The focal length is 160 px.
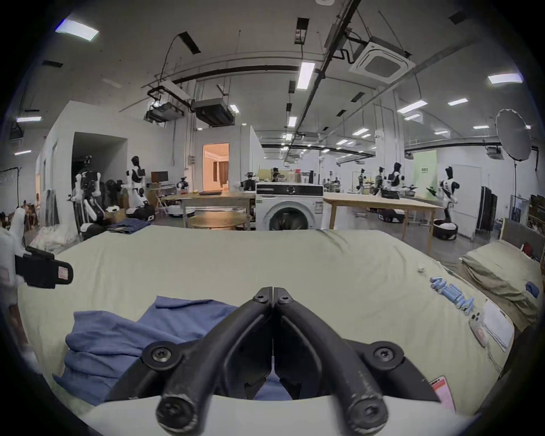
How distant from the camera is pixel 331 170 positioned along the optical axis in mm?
7483

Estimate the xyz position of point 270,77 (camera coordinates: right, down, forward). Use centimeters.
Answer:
(-9.2, -561.5, 483.2)

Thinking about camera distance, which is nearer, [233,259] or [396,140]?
[233,259]

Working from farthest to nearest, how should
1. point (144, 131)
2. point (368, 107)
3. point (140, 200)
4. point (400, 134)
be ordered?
point (368, 107) → point (400, 134) → point (144, 131) → point (140, 200)

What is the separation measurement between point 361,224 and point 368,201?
8.145ft

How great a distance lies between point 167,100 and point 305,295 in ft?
21.049

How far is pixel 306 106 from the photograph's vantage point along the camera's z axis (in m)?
4.844

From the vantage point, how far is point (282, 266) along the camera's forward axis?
21.93 inches

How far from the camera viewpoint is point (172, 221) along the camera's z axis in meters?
3.167

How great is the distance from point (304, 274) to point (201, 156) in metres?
6.673

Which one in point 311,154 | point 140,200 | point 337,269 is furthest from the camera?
point 311,154

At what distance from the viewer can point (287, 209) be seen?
4.495 feet

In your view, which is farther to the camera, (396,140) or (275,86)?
(275,86)

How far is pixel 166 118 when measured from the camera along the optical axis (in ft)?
14.369

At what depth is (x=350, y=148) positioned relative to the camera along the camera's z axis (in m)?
7.435

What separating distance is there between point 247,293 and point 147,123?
20.504 feet

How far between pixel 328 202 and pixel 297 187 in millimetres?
304

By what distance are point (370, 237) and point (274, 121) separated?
879.7 cm

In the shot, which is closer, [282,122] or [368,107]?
[368,107]

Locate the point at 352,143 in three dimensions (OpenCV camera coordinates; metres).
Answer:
(4.227, -3.967, 7.298)

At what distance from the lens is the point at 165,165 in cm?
493.0

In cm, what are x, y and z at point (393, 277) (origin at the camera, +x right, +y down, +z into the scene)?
(42.7, 20.9, 43.7)

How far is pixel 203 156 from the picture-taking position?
5.845 m
